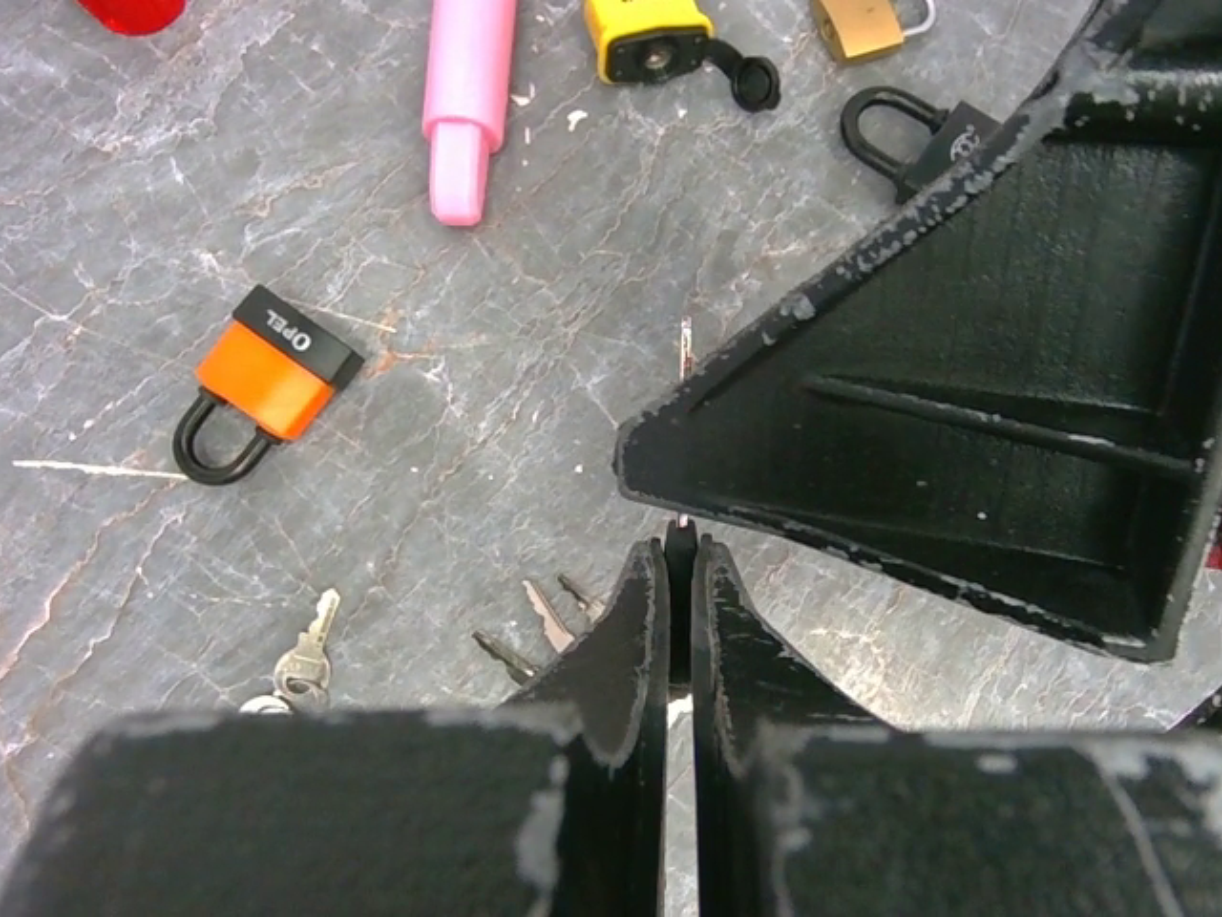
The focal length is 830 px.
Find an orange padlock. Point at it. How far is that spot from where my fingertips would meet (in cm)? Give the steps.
Where the fingertips would meet: at (685, 564), depth ≈ 14.9 cm
Orange padlock: at (275, 367), depth ≈ 29.9 cm
Forward = object depth - fingertip depth = 29.9 - 14.9 = 15.0 cm
Right of the fingertips ≈ -15.1 cm
Down from the fingertips ≈ -5.3 cm
Distance = √(forward² + right² + down²) = √(15.0² + (-15.1)² + (-5.3)²) = 21.9 cm
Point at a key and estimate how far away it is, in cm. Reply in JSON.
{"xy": [304, 663], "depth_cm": 29.7}
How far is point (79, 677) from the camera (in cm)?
29.1
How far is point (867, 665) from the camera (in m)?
0.322
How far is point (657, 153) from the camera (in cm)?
35.8
